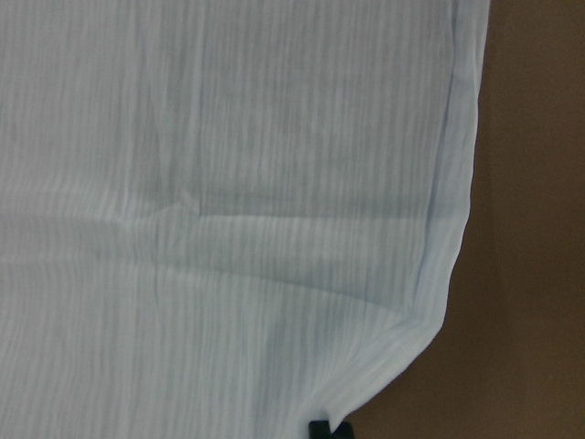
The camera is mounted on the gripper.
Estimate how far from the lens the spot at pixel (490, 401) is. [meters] 0.189 m
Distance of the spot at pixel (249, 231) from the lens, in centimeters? 20.5 cm
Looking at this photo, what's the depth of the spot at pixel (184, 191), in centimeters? 21.0 cm
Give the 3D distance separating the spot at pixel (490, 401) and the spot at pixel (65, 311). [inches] 8.4 in
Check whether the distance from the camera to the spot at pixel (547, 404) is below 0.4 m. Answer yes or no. yes
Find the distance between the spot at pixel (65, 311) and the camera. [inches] 8.7 in
